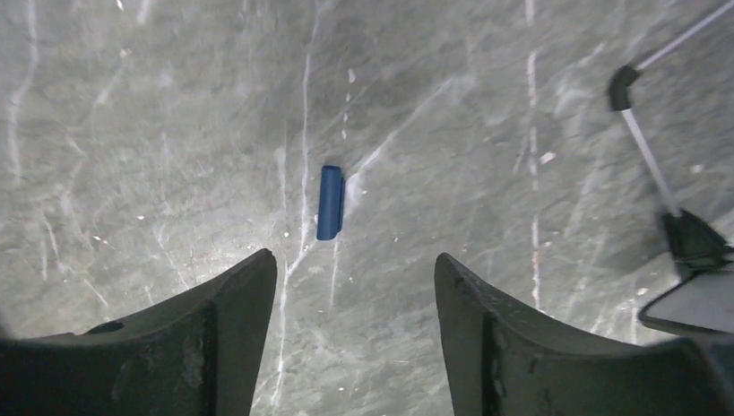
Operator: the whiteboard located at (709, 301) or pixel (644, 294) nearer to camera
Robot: whiteboard located at (709, 301)
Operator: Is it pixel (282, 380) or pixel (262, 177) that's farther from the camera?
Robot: pixel (282, 380)
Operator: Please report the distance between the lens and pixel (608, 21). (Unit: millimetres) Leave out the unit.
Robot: 212
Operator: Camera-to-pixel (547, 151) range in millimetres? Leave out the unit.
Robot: 234
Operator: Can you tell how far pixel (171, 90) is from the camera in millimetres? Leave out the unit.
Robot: 192
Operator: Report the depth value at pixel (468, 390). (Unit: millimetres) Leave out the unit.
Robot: 96
